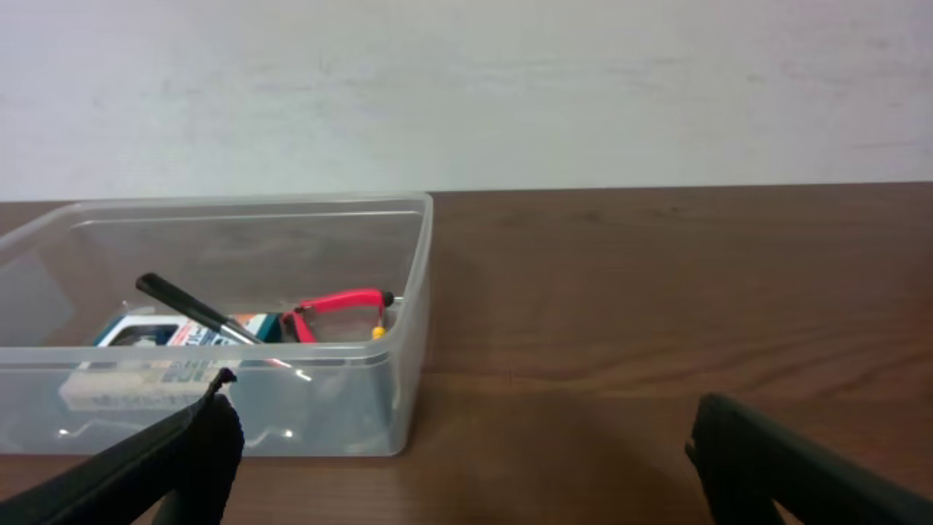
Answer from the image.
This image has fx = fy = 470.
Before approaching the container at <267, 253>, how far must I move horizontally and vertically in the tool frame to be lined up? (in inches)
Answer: 6.7in to the left, 3.7in down.
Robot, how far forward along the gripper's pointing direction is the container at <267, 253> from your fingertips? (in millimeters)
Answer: 302mm.
